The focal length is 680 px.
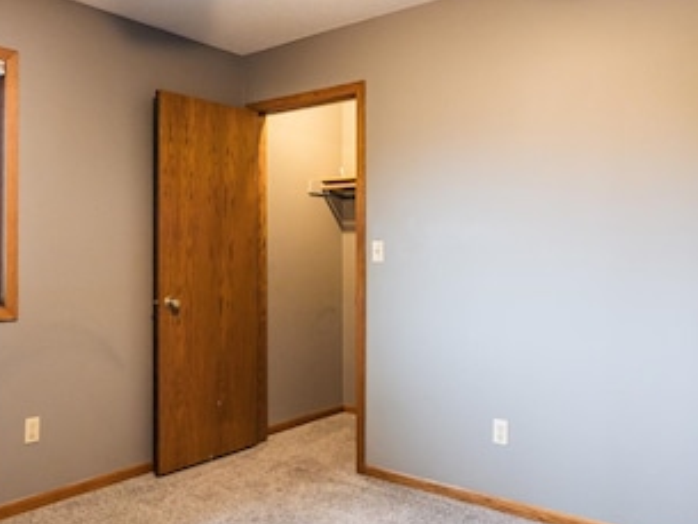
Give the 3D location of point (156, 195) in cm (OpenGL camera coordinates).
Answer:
(-102, 35, -346)

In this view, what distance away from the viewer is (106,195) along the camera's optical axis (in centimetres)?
328

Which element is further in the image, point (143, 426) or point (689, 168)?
point (143, 426)

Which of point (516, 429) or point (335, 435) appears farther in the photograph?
point (335, 435)

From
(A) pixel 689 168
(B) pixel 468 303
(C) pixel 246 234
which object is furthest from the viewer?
(C) pixel 246 234

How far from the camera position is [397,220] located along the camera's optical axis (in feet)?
11.2

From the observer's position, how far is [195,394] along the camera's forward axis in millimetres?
3626

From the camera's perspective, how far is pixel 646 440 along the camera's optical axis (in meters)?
2.77

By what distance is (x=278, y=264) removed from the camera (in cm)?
434

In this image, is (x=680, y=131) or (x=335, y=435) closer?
(x=680, y=131)

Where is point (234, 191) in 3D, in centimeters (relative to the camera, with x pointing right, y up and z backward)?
(-67, 41, -385)

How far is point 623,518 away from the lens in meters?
2.82

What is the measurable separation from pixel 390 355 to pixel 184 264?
1.18 m

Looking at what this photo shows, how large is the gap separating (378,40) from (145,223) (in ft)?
5.08

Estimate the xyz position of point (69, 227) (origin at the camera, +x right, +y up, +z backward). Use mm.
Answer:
(-1339, 166, -3120)

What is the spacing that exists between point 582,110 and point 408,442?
1.75 m

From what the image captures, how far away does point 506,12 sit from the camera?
3048 millimetres

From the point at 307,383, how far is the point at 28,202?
7.46 ft

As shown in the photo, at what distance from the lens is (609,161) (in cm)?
282

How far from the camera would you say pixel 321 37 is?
12.0 feet

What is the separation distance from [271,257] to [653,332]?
2300 mm

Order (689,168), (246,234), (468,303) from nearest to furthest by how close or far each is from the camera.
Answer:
(689,168)
(468,303)
(246,234)

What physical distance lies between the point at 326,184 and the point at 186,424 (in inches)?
74.9
